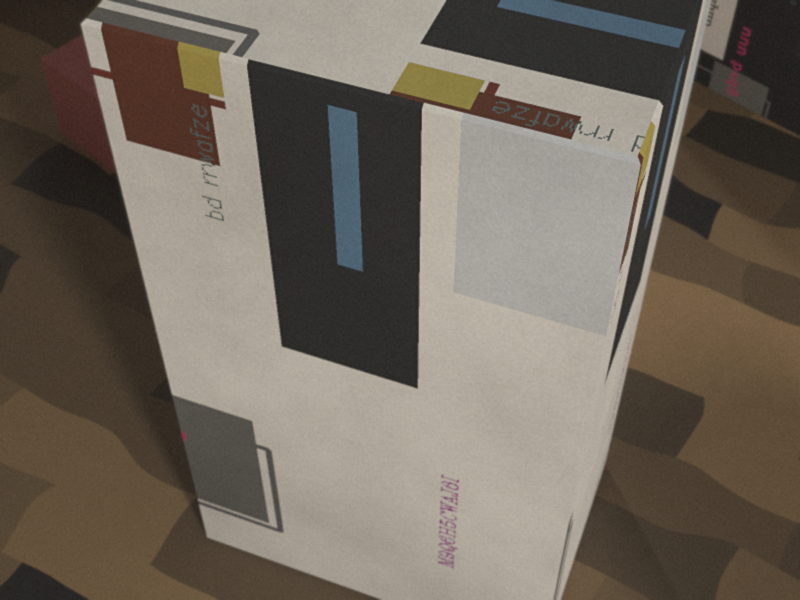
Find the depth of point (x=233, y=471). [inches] 11.8
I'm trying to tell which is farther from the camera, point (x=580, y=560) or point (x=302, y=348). point (x=580, y=560)
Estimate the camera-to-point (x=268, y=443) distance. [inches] 11.1
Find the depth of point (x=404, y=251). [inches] 8.5
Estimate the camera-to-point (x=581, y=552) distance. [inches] 13.0
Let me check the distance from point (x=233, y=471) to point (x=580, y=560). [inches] 3.9
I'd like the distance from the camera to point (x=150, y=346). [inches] 14.9
